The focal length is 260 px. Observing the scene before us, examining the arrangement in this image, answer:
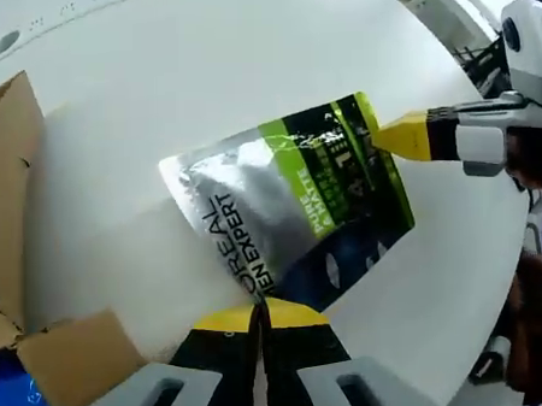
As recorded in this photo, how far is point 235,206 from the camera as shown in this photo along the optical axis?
0.130 m

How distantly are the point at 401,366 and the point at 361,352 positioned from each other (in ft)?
0.166

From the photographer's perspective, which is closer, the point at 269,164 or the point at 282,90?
the point at 269,164

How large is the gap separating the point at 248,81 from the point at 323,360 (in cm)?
18.5

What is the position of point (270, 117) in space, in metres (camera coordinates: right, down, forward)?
(0.000, -0.061, 0.175)

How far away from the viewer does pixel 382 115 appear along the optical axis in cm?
21.4

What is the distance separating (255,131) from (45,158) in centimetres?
14.5

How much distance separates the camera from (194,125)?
15.7 centimetres

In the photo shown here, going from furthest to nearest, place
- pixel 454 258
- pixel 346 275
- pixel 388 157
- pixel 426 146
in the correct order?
1. pixel 454 258
2. pixel 388 157
3. pixel 346 275
4. pixel 426 146

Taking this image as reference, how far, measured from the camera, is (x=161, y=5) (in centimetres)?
18.2

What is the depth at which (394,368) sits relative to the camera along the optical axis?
15.3 centimetres

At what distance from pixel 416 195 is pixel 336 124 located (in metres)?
0.105

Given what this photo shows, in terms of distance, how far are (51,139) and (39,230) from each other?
0.065 m

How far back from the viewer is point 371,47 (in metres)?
0.250

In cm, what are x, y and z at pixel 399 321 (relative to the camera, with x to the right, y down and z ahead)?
(10.0, 9.1, 16.4)

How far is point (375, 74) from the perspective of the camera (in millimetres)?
232

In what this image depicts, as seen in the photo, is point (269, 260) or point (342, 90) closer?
point (269, 260)

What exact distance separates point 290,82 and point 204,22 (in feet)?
0.342

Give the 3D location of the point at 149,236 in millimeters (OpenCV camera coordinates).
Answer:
(-68, 20, 132)

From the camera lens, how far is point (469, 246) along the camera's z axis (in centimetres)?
21.1

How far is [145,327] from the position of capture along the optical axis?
0.117m

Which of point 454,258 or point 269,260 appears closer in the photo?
point 269,260

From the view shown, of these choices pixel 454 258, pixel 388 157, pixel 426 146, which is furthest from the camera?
pixel 454 258
